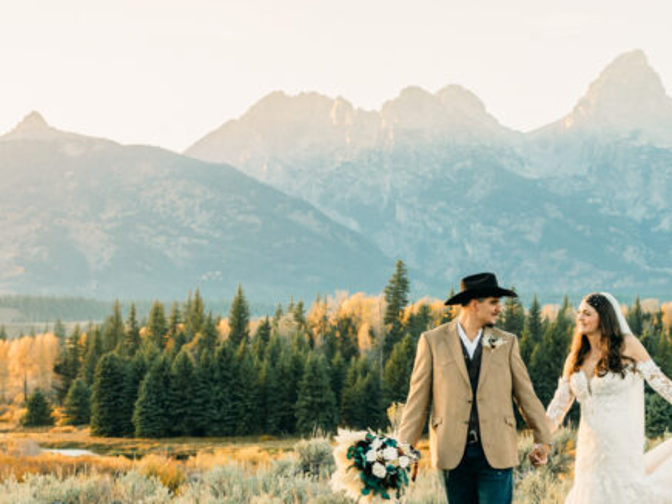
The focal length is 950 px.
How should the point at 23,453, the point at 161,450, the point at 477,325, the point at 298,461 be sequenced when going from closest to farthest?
1. the point at 477,325
2. the point at 298,461
3. the point at 23,453
4. the point at 161,450

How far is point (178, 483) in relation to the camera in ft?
77.7

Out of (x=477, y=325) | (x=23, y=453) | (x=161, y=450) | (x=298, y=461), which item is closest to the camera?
(x=477, y=325)

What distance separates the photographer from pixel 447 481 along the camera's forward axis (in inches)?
279

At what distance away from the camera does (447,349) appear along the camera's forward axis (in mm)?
7065

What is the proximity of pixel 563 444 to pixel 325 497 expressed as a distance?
12.8 ft

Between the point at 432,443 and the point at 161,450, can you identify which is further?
the point at 161,450

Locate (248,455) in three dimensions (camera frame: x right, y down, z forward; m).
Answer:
(-4.39, 10.75, 51.15)

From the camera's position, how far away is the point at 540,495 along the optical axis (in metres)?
9.42

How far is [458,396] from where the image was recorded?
6.96m

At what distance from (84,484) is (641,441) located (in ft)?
32.2

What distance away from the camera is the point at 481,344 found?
7.07m

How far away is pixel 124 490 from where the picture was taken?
14.4 m

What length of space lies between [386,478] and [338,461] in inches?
18.0

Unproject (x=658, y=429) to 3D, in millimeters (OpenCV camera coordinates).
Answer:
(12002, 6653, 33962)

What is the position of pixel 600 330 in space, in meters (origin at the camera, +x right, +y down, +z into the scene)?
(2.21, 0.67, 7.74)

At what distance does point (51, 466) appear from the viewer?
38608 millimetres

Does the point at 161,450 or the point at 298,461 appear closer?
the point at 298,461

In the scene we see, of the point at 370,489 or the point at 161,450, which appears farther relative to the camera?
the point at 161,450

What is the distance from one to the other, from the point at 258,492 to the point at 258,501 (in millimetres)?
2099

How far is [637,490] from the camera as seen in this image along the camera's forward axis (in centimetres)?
762

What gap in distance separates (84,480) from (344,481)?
29.9 feet

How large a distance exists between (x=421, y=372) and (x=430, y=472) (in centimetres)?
424
